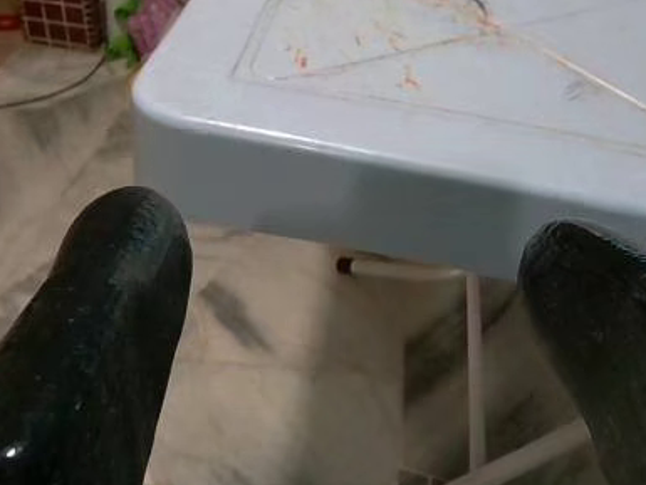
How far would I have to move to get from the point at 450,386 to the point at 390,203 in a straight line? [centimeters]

About 81.7 cm apart.

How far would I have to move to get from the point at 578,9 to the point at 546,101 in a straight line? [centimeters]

About 9.2 cm apart.

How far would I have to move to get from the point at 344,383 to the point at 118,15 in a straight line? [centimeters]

About 97.1 cm apart.

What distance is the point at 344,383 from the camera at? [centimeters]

It's 97.6 cm away.

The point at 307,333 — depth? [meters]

Roughly 1.026 m.

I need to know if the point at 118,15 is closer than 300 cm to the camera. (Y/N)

Y.

